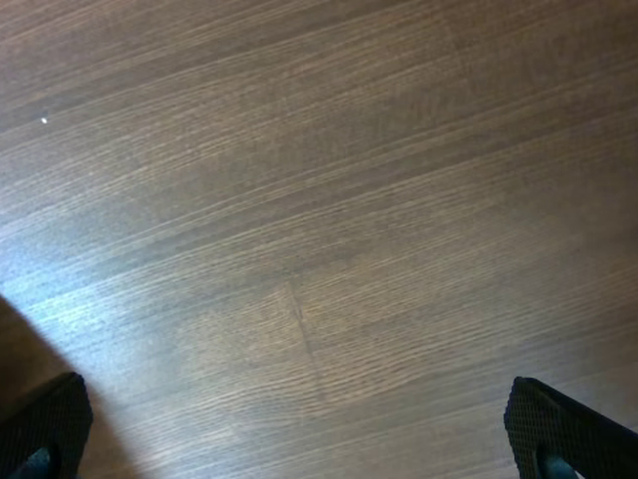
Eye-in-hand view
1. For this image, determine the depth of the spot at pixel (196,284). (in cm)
32.0
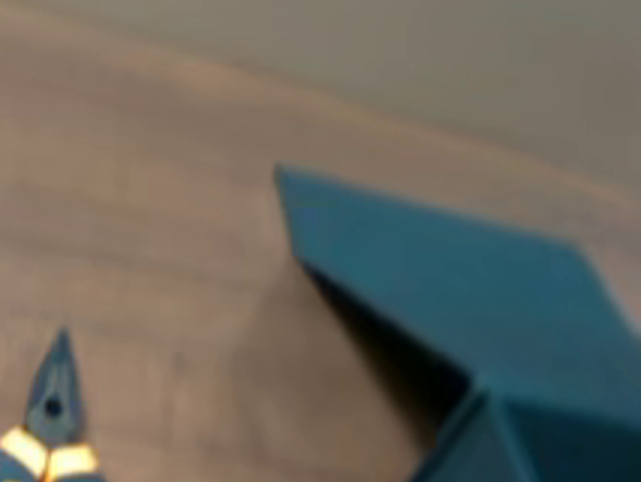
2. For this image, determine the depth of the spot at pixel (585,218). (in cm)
65.7
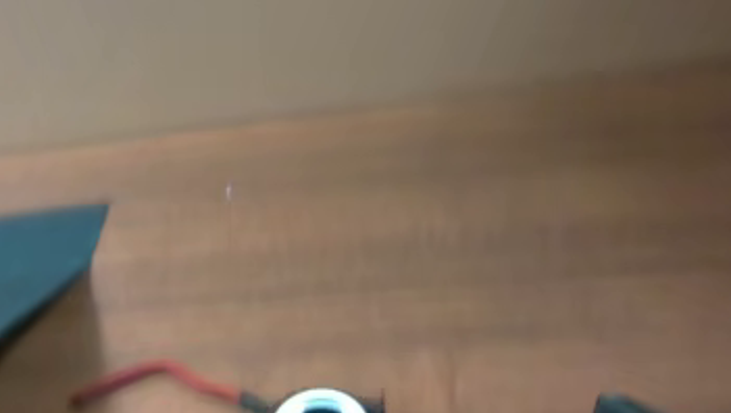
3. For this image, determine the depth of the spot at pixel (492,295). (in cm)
41.7
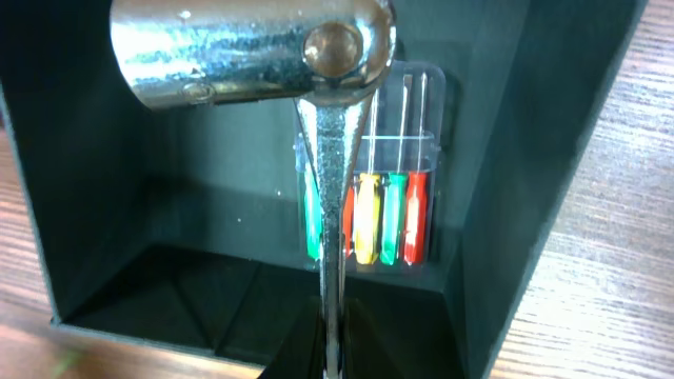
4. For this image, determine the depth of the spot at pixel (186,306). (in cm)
17.6
